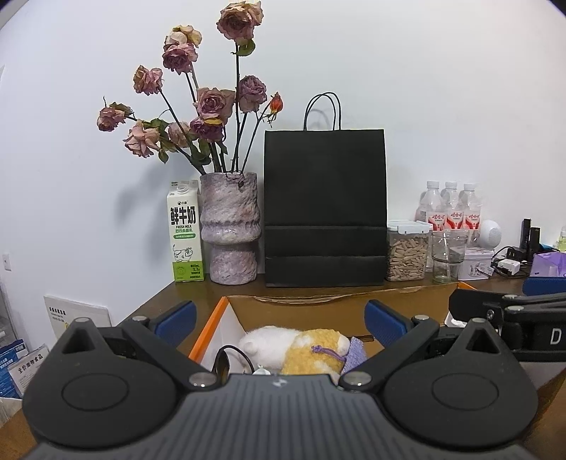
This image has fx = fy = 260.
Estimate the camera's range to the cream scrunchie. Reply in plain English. I can't find the cream scrunchie in this picture.
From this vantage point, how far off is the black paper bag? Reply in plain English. Depth: 51.9 cm.
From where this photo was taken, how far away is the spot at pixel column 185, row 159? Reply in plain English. 63.4 cm from the camera.
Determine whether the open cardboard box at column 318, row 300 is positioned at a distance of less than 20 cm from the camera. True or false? false
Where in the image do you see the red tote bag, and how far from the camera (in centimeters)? There isn't a red tote bag in this view.
